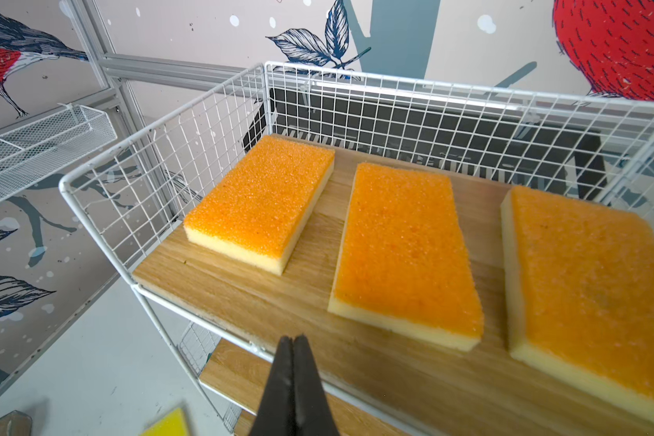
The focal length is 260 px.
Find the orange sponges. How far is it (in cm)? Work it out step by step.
Location: (404, 247)
Edge pixels: (341, 241), (469, 266)
Span in pixels = sqrt((469 - 341)^2 + (266 - 241)^2) = 130 px
Actual span: about 6.8 cm
Distance from the camera = focal length * actual span / span in pixels = 260 * 6.8 / 130 = 13.6 cm
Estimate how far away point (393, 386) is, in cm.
11.9
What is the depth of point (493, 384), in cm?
11.9
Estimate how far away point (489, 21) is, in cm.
31.9
